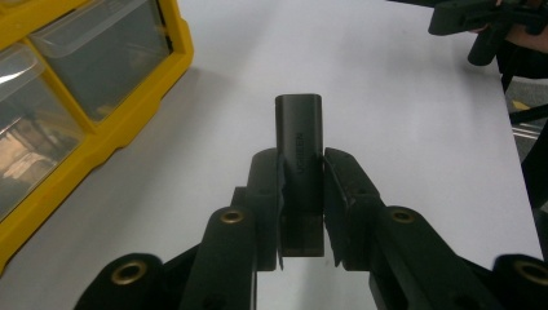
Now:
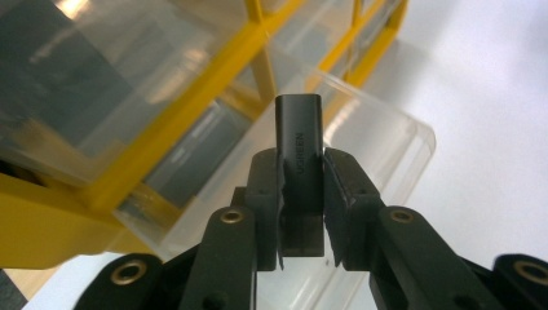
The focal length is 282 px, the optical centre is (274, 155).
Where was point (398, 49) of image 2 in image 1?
[198, 79]
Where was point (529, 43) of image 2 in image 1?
[343, 60]
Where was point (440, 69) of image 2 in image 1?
[250, 95]
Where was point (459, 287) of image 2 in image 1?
on the gripper
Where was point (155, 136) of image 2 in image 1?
out of view
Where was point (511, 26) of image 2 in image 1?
[324, 46]
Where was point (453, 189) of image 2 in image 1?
hidden
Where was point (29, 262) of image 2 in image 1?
out of view
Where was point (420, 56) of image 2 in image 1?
[226, 83]
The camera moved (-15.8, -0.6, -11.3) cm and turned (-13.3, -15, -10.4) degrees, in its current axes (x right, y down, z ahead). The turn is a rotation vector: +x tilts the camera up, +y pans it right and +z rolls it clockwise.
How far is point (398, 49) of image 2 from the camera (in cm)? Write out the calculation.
Same point in image 1: (198, 79)
Lens distortion: small
Without the rotation = (198, 79) rotated by (13.3, 15, 10.4) degrees = (292, -1)
Shift in x = 292 - 398 = -106 px
Pixels from centre = 292 - 274 = 18 px
Depth = (focal length * move right - pixels from centre * move ahead) / shift = (282 * (-15.8) - 18 * (-11.3)) / (-106) = (-4455.6 - (-203.4)) / (-106) = -4252.2 / (-106) = 40.1 cm
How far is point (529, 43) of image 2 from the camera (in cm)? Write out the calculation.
Same point in image 1: (343, 60)
Lens distortion: small
Without the rotation = (343, 60) rotated by (13.3, 15, 10.4) degrees = (471, -13)
Shift in x = 471 - 529 = -58 px
Pixels from centre = 471 - 274 = 197 px
Depth = (focal length * move right - pixels from centre * move ahead) / shift = (282 * (-15.8) - 197 * (-11.3)) / (-58) = (-4455.6 - (-2226.1)) / (-58) = -2229.5 / (-58) = 38.4 cm
